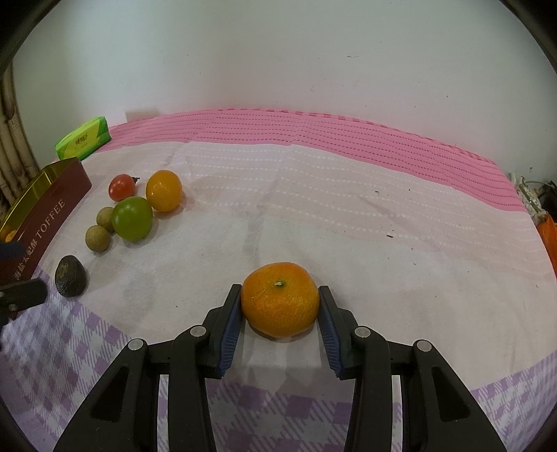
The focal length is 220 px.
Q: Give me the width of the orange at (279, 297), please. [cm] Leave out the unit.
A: 3.8
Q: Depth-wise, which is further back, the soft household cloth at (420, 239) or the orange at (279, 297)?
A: soft household cloth
